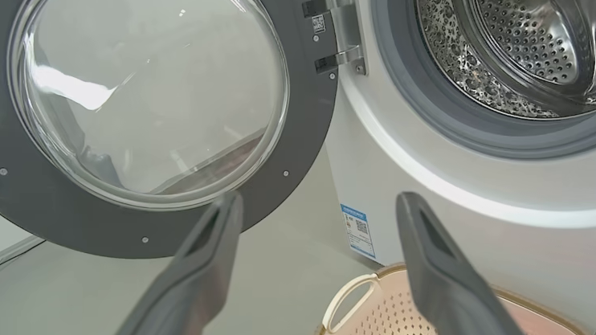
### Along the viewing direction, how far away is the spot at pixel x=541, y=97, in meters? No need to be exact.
Approx. 0.72 m.

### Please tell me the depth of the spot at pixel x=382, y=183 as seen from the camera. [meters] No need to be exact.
Approx. 0.61 m.

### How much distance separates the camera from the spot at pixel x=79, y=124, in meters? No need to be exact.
Approx. 0.41 m.

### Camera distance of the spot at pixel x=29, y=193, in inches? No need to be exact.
Approx. 17 in.

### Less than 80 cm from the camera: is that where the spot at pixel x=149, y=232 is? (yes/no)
Yes.

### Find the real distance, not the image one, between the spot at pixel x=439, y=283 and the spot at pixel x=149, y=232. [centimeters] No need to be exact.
Approx. 47 cm.

